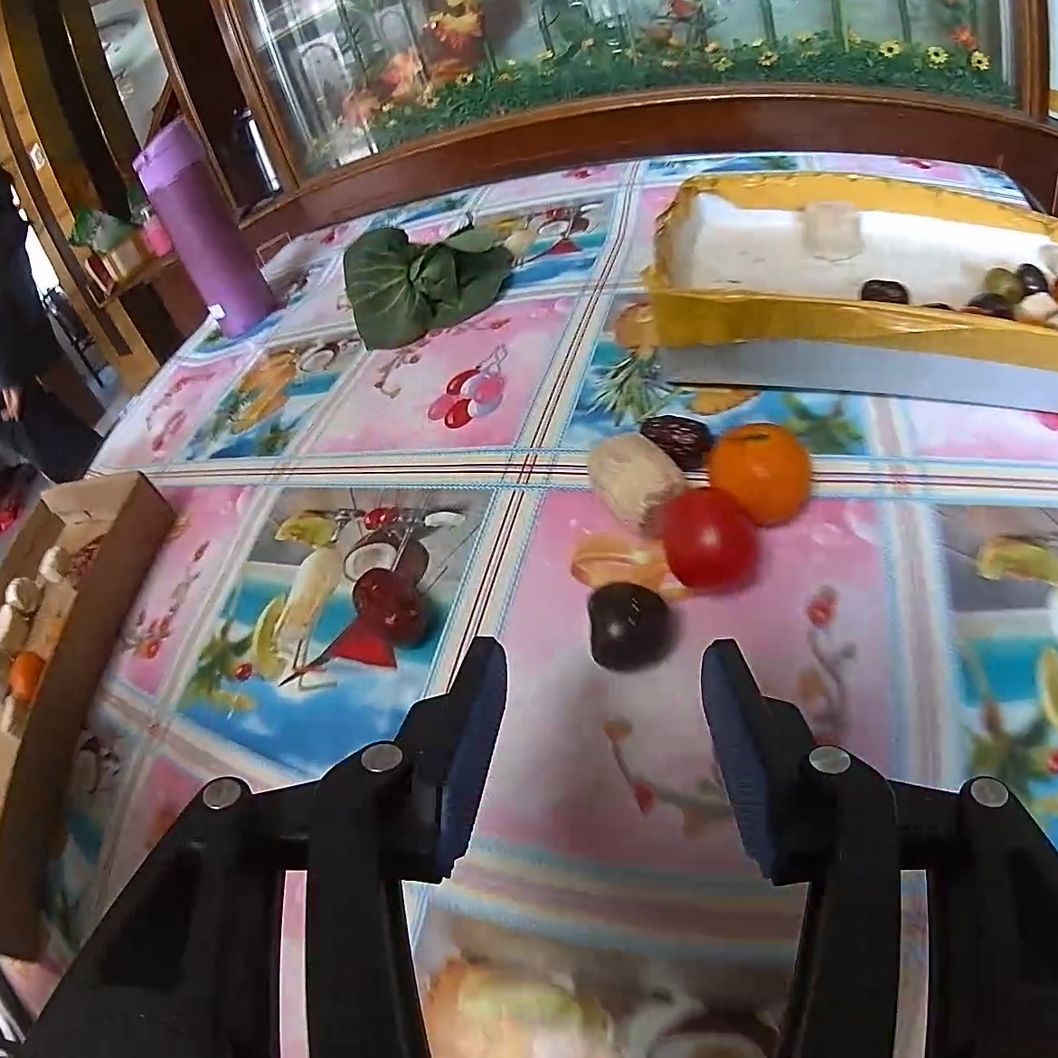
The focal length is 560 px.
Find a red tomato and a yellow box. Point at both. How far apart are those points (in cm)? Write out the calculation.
Red tomato: pixel (706, 539), depth ≈ 15.7 cm
Yellow box: pixel (926, 335), depth ≈ 17.5 cm
Offset in the image plane ≈ 11.7 cm
Depth offset = 17.5 - 15.7 = 1.8 cm
Total distance = √(offset in the image plane² + depth offset²) = √(11.7² + 1.8²) = 11.8 cm
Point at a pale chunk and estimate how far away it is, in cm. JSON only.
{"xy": [634, 476], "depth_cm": 17.7}
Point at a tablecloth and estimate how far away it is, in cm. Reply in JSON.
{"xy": [447, 390], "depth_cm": 27.1}
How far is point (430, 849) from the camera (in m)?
0.060
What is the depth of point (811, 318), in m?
0.185
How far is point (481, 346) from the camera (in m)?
0.292
